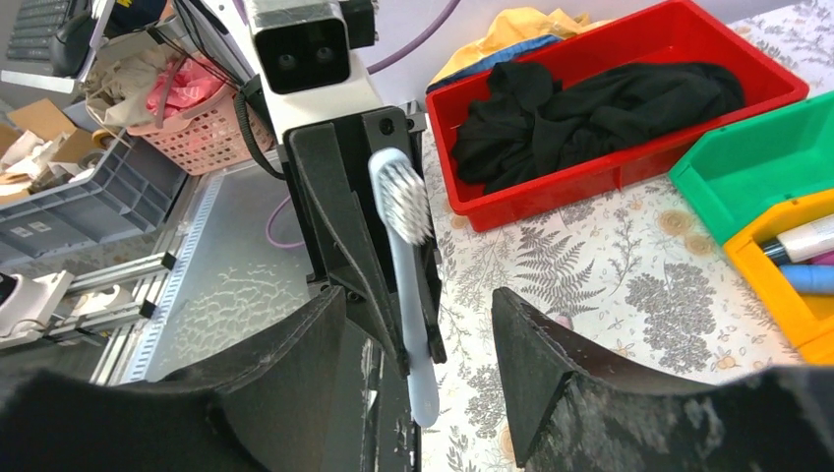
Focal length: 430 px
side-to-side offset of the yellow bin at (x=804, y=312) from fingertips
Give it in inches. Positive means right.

+13.8

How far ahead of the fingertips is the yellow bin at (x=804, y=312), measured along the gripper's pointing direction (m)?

0.115

